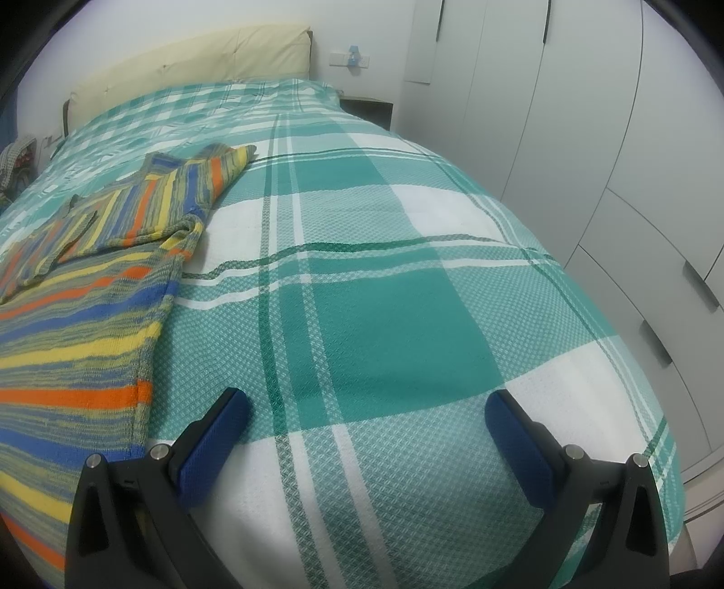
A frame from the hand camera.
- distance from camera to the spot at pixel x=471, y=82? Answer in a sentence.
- The depth is 87.0cm.
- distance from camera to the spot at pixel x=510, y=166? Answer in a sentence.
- The depth is 85.9cm.
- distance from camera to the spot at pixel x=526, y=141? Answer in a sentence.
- The depth is 74.5cm.
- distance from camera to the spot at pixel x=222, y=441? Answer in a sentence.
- The depth is 7.7cm.
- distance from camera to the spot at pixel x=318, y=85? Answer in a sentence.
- The depth is 103.5cm.
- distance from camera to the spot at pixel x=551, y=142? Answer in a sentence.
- The depth is 64.7cm.
